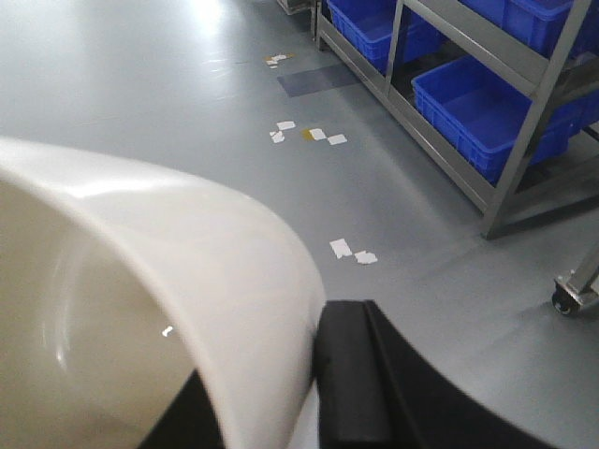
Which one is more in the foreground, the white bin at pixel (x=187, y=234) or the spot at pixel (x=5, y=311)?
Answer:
It looks like the white bin at pixel (x=187, y=234) is nearer.
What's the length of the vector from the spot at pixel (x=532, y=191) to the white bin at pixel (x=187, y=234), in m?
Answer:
1.353 meters
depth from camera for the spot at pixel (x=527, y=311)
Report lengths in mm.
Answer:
Approximately 1213 millimeters.
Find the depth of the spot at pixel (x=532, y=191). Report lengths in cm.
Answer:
The camera is 128.2 centimeters from the spot at pixel (x=532, y=191).
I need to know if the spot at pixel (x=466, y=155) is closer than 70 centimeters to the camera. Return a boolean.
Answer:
false
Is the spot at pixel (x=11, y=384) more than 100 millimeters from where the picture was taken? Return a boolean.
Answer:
true
